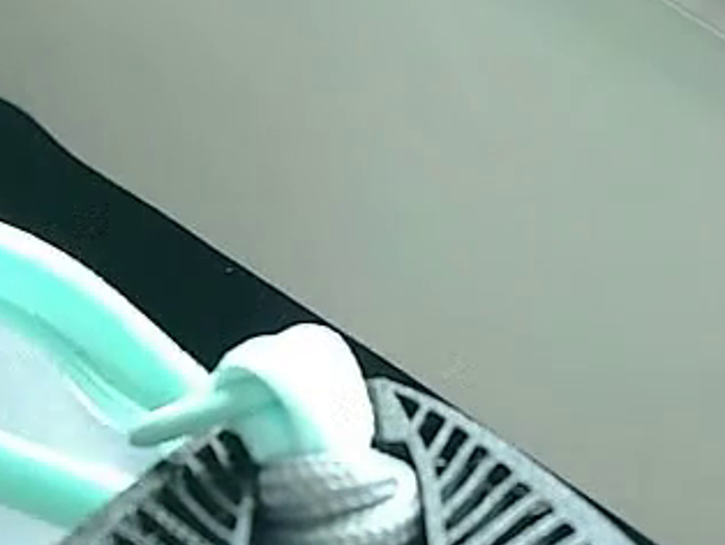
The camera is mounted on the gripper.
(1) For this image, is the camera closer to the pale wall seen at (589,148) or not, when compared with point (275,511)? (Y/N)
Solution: N
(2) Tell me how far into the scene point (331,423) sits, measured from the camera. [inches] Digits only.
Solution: 4.4
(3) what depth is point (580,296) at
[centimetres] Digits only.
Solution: 41.5
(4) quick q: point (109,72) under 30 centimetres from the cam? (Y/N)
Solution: N
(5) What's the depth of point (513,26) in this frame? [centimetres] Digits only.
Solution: 35.4
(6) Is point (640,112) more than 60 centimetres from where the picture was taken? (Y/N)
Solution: N
